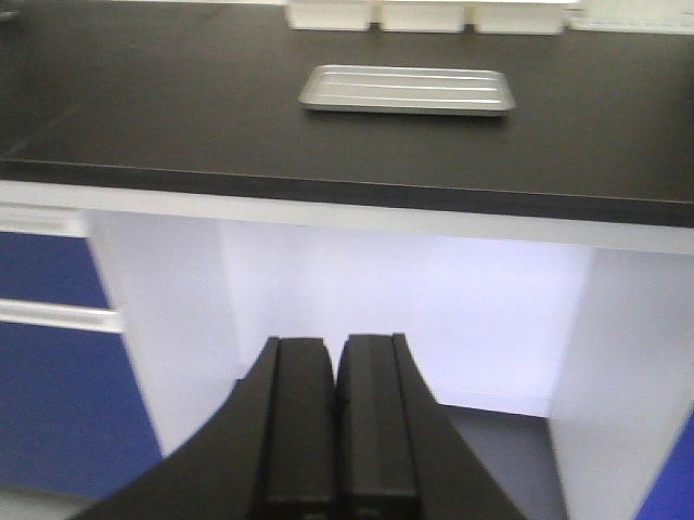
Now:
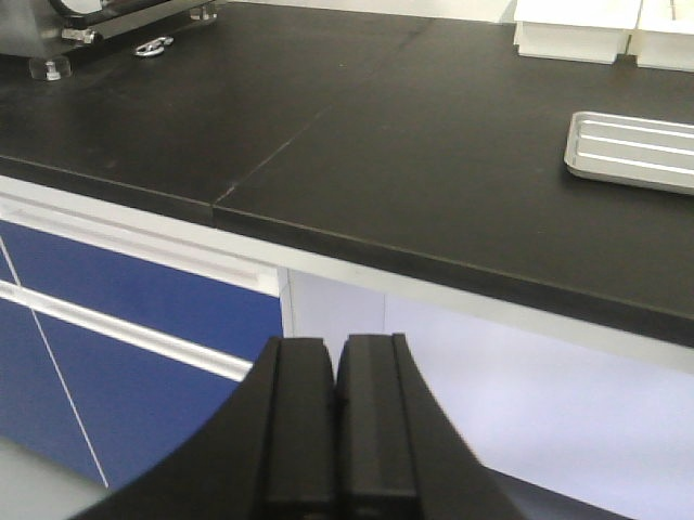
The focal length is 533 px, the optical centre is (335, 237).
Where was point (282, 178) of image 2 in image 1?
[68, 133]
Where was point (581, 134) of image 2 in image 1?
[320, 81]
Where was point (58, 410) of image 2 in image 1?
out of view
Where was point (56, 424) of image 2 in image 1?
out of view
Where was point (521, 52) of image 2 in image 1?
[291, 26]
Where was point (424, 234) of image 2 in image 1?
[187, 158]
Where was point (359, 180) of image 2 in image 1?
[138, 128]
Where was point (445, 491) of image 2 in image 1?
on the gripper
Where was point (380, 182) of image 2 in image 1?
[156, 127]
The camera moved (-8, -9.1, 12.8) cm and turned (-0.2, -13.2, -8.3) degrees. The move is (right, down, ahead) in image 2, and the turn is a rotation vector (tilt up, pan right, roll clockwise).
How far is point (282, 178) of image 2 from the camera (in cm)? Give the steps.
In image 1: (68, 133)
Lens distortion: small
Corrected for the turn = (68, 133) rotated by (0.2, 13.2, 8.3) degrees = (223, 113)
Parallax in y = 113 - 178 = -65 px
Pixels from centre = 113 - 237 = -124 px
Depth = (focal length * move down - pixels from centre * move ahead) / parallax = (533 * (-9.1) - (-124) * 12.8) / (-65) = (-4850.3 - (-1587.2)) / (-65) = -3263.1 / (-65) = 50.2 cm
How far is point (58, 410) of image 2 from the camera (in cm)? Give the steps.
In image 1: out of view, so can't triangulate
Depth ~ 88.4 cm
